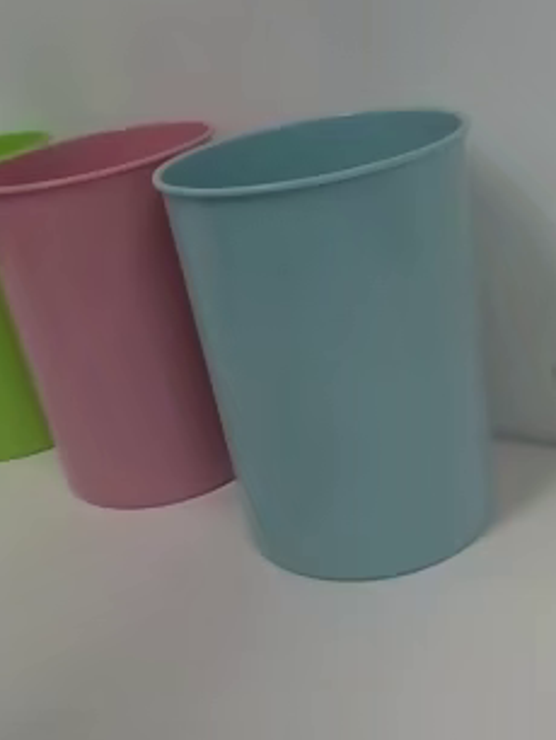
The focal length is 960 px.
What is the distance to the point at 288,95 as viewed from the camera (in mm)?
611

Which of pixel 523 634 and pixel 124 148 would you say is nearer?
pixel 523 634

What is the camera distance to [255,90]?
62.4cm

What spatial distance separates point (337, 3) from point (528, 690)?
0.395 metres

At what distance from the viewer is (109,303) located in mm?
561

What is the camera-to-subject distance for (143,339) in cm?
57.7

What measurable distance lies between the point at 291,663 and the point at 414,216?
0.224 m

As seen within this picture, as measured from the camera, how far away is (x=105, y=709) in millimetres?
463

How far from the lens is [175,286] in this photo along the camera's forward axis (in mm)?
564

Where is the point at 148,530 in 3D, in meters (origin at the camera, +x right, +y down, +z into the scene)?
(-0.083, 0.103, 0.610)

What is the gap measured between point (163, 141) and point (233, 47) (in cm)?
8.8

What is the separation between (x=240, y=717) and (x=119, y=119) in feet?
1.469

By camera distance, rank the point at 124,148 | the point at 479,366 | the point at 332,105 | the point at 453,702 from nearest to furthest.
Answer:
the point at 453,702 < the point at 479,366 < the point at 332,105 < the point at 124,148

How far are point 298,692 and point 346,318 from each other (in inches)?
7.06

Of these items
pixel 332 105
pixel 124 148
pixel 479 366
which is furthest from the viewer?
pixel 124 148

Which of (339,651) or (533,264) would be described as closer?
(339,651)

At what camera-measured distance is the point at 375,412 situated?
1.557 feet

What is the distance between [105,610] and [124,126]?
34.6cm

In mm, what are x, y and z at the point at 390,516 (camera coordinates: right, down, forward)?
(59, 77, 501)

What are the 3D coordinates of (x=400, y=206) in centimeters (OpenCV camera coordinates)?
(5.5, -7.3, 43.1)

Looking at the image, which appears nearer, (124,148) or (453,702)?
(453,702)

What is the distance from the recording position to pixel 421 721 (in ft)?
1.366

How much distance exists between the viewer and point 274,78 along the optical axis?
611 millimetres
